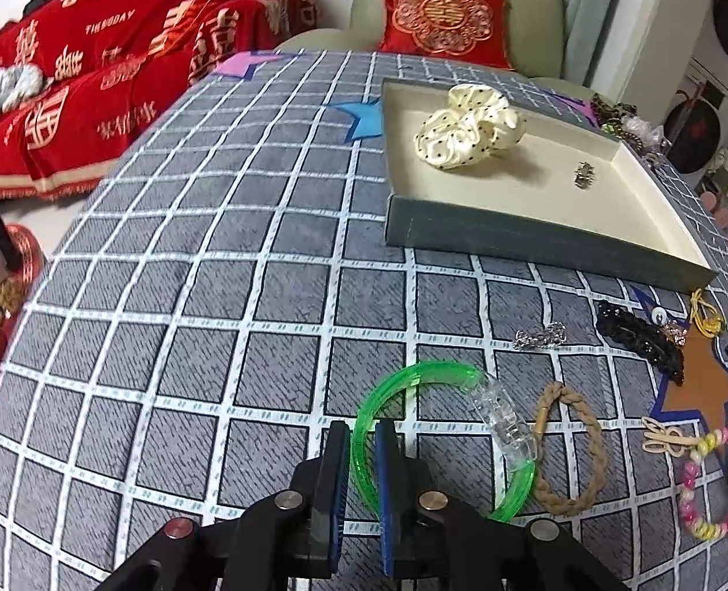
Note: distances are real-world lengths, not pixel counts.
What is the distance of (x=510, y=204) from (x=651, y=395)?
161mm

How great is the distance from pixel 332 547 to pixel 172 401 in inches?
4.38

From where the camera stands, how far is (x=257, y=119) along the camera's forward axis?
0.989 feet

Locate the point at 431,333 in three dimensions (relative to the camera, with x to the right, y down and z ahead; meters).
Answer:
(0.033, 0.018, 0.169)

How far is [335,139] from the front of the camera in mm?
278

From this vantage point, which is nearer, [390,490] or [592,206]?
[390,490]

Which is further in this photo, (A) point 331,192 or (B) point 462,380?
(A) point 331,192

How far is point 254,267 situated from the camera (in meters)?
0.19

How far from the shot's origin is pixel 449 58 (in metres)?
0.89

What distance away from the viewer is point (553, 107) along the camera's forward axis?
0.43m

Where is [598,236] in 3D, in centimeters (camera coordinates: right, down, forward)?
(14.0, -4.0, 18.1)

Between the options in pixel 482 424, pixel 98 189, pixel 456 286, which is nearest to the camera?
pixel 482 424

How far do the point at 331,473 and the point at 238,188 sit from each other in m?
0.20

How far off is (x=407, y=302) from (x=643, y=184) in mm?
329

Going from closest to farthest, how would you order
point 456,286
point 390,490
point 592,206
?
point 390,490 → point 456,286 → point 592,206

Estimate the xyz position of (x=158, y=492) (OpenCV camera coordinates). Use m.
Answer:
(-0.085, 0.078, 0.112)

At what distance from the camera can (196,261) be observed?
187mm

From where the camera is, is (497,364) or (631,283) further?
(631,283)

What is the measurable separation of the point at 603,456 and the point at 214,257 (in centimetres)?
23.1

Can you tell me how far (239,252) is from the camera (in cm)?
19.2

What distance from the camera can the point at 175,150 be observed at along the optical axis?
0.27 metres

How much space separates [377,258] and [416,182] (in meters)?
0.08

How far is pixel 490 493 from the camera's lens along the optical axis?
12.4 cm
